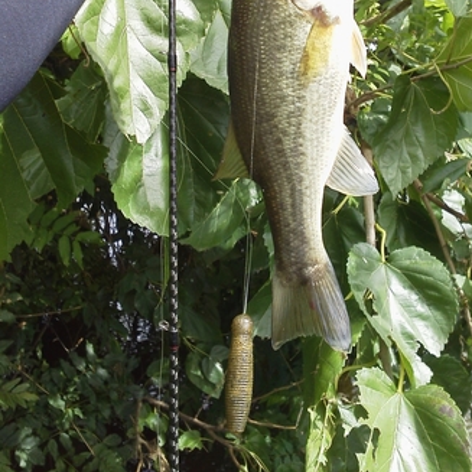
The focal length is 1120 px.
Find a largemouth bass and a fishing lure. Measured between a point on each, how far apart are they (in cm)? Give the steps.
Largemouth bass: pixel (295, 70), depth ≈ 64.7 cm
Fishing lure: pixel (240, 374), depth ≈ 61.3 cm
Gap in the image plane ≈ 17.2 cm
Depth gap = 64.7 - 61.3 = 3.4 cm
Total distance = sqrt(gap in the image plane^2 + depth gap^2) = sqrt(17.2^2 + 3.4^2) = 17.5 cm
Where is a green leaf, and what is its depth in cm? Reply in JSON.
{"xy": [145, 20], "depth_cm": 68.4}
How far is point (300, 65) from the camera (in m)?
0.645
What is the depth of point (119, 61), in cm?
65.9
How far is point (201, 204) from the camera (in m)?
0.752
